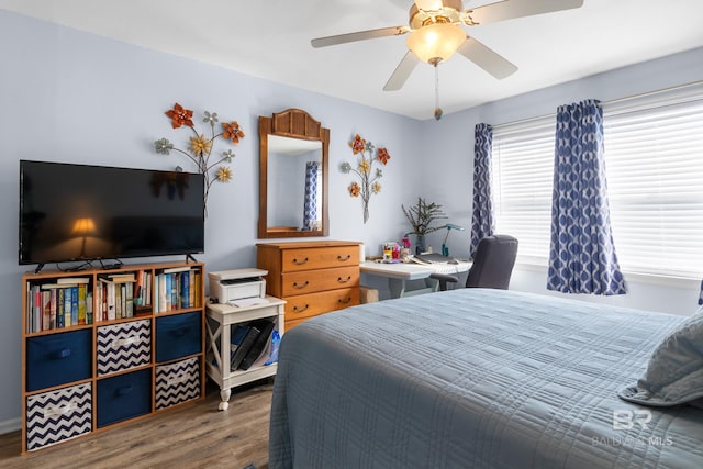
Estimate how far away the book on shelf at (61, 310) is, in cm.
195.7
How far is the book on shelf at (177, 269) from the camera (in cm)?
232.2
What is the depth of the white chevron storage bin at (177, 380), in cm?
231.4
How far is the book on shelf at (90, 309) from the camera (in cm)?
203.1
